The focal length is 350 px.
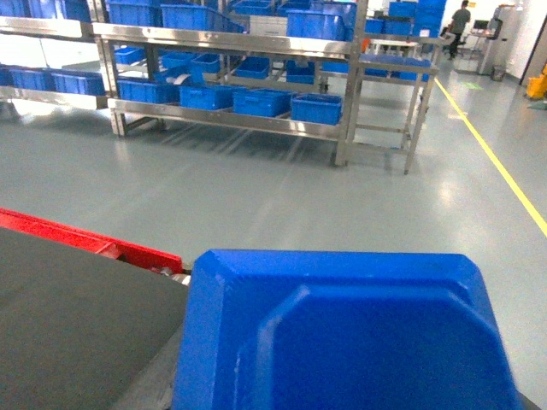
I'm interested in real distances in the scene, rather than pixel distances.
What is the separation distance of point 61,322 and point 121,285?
0.224ft

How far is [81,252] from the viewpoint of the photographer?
1.424ft

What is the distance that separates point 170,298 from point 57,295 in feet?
0.38

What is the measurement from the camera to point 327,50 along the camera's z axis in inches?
88.47

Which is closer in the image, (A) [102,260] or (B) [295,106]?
(A) [102,260]

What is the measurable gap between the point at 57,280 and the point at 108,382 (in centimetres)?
15.5

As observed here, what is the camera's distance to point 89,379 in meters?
0.29

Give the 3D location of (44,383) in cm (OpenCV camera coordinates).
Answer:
(-19.7, 14.2, 28.7)

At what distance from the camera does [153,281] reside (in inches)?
16.00

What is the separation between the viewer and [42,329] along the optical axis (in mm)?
332

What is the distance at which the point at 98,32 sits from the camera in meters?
2.55

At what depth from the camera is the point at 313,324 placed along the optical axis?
0.06 meters

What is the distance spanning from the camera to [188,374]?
64 mm

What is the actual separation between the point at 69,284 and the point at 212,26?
2.52 meters

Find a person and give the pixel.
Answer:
[462,18]

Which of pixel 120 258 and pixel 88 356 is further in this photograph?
pixel 120 258

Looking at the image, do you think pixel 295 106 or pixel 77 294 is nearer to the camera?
pixel 77 294

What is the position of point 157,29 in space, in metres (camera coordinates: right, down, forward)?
(-0.868, -1.302, 2.423)
